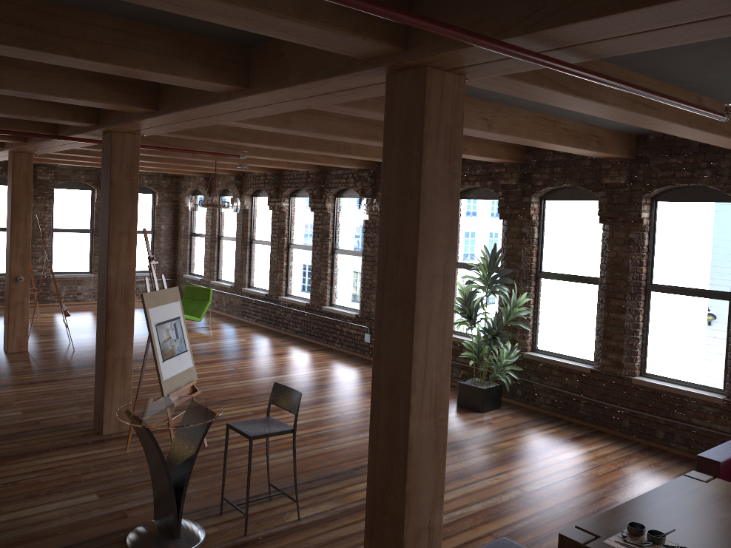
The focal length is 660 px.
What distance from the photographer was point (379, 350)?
340 cm

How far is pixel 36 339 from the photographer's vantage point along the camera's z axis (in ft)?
36.6

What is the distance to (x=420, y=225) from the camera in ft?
10.4

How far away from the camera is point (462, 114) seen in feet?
10.8

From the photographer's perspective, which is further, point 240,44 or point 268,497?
point 268,497

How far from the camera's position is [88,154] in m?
10.5

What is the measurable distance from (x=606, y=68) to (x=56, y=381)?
25.3 feet

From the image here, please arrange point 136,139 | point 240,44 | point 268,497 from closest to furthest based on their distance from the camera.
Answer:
point 240,44 < point 268,497 < point 136,139

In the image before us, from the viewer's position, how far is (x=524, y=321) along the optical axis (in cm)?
855

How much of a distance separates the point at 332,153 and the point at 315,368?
138 inches

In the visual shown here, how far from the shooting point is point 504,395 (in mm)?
8775

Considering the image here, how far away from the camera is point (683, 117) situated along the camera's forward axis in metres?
4.80

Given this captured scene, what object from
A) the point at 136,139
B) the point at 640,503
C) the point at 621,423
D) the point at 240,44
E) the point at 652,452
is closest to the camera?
the point at 240,44

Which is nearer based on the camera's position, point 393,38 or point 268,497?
point 393,38

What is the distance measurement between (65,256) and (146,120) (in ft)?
35.8

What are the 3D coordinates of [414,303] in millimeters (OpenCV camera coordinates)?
(239, 143, 3199)

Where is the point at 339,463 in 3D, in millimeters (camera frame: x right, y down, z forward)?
(-242, 1791, 6305)

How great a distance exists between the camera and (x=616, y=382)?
298 inches

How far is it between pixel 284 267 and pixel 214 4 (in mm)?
10645

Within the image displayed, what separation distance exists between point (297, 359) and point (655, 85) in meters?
7.40

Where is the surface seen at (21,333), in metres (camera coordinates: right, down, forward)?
(-5.33, 0.91, 10.17)

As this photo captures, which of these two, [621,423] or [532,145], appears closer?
[532,145]

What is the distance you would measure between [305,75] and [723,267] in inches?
206
